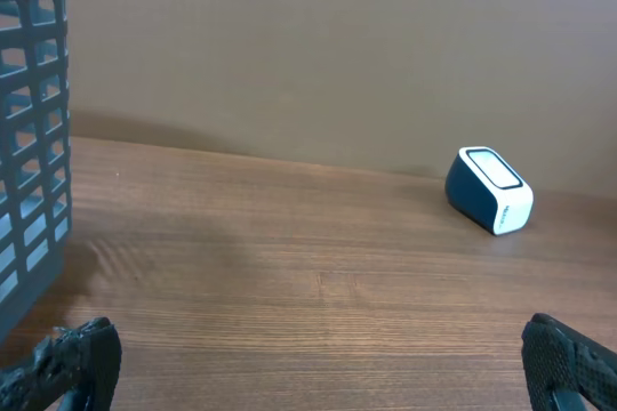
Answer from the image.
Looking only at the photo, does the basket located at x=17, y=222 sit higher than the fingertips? yes
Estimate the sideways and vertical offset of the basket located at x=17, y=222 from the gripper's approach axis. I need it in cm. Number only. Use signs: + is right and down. (-19, 4)
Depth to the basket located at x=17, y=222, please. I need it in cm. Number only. 23
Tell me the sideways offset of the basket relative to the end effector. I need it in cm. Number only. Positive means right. -19
